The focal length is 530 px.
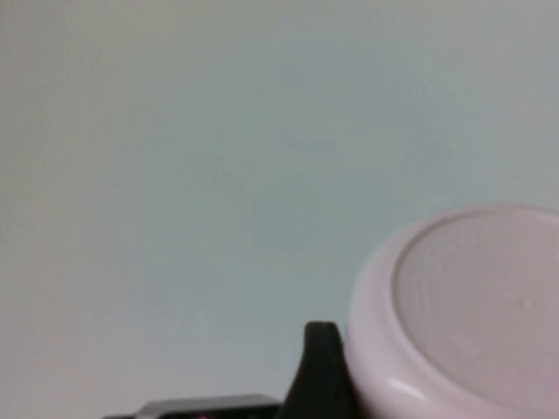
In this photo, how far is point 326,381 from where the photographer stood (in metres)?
0.090

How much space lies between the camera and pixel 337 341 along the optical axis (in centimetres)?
10.3
